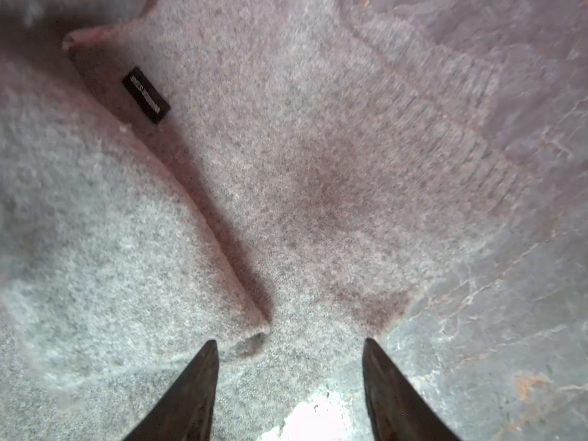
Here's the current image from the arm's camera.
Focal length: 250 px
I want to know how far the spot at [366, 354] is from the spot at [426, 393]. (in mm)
Around 108 mm, point to point.
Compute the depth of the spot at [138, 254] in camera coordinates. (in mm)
I'd estimate 125 mm.
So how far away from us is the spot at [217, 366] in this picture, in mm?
The depth is 94 mm.
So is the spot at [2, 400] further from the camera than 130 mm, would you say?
yes
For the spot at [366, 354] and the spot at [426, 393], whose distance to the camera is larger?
The spot at [426, 393] sits farther back.
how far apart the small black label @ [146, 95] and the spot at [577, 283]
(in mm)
My estimate is 300 mm.
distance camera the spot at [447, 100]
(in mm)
The depth is 171 mm.
